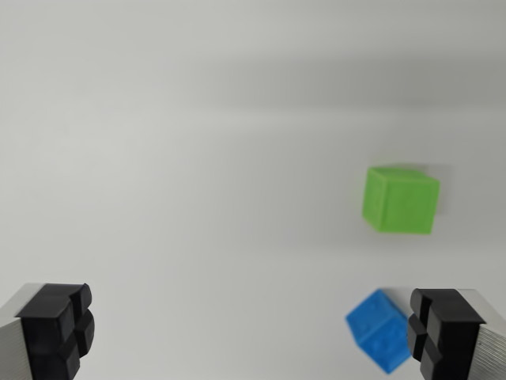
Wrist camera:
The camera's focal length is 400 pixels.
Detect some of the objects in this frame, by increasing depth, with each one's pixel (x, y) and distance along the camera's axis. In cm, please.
- green cube: [396, 200]; 39.5 cm
- blue cube: [377, 326]; 42.4 cm

